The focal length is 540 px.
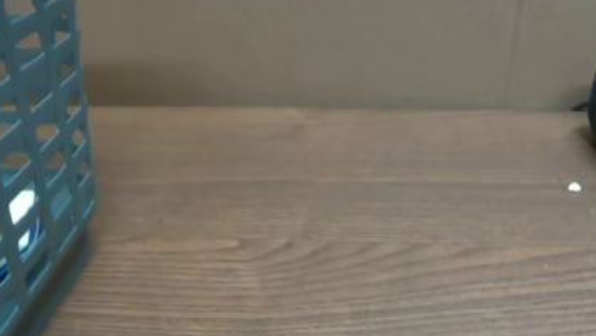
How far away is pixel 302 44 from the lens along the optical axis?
600 mm

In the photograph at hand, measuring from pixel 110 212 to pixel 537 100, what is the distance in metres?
0.466

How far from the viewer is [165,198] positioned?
18.24 inches

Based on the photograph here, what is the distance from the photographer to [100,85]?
65.3 cm

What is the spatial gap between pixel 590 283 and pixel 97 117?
0.515m

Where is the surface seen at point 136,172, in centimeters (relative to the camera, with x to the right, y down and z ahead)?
(-14.8, 0.4, 50.6)

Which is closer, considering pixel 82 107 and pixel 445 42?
pixel 82 107

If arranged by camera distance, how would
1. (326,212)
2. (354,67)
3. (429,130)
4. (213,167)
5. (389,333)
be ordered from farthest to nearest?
(354,67) > (429,130) > (213,167) > (326,212) > (389,333)

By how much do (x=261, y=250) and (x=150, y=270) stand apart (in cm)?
7.9

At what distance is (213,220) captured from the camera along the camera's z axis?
1.421 ft

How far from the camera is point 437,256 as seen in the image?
38.2 cm

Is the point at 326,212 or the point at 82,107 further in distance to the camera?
the point at 326,212

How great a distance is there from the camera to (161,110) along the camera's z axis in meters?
0.622

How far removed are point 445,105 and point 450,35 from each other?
8.1cm

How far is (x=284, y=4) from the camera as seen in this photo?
58.0 centimetres

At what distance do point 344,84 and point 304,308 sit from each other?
1.102ft

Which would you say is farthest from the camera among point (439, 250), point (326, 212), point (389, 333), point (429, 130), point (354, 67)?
point (354, 67)

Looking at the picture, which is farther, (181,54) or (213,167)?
(181,54)

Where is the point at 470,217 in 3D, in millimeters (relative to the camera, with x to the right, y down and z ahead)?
(137, 39, 421)

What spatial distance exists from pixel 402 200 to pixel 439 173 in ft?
0.190

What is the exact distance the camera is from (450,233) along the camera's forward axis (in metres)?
0.405

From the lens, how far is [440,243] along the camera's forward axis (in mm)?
394

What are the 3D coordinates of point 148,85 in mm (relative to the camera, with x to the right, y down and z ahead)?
(-176, -97, 647)
